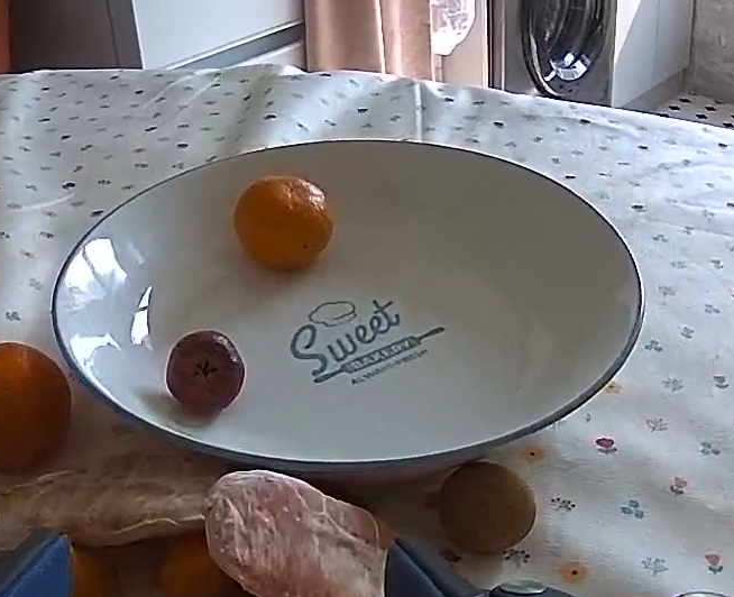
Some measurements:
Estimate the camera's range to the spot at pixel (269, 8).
The depth at the spot at pixel (269, 8) is 124.8 centimeters.
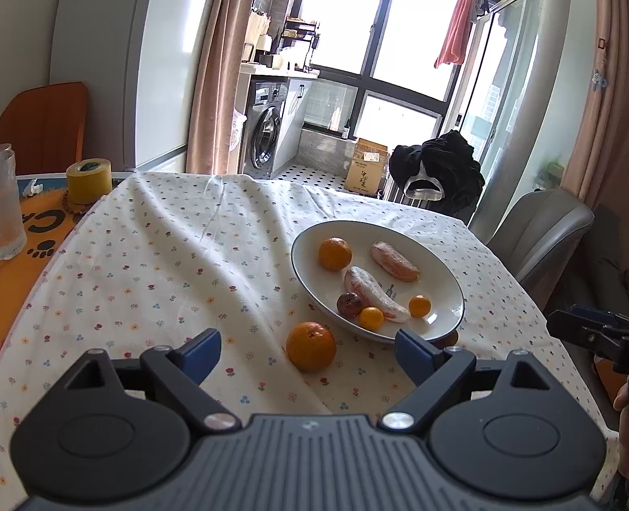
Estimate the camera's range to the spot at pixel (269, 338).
The depth at the spot at pixel (269, 338) is 25.8 centimeters.
